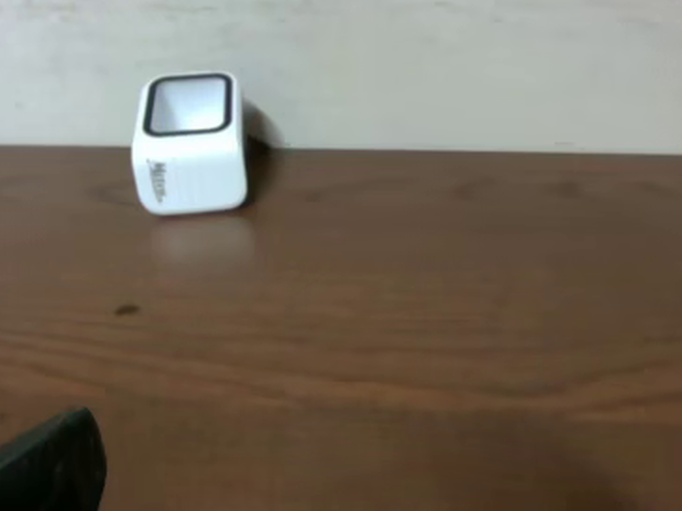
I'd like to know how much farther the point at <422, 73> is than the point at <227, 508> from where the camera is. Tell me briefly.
Around 0.287 m, I think.

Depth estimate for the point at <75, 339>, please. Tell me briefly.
Maybe 0.393 m.

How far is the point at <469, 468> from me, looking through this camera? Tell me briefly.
I'd estimate 0.287 m.

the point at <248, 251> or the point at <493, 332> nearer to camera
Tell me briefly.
The point at <493, 332> is nearer the lens.

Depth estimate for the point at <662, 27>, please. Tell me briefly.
About 0.504 m.

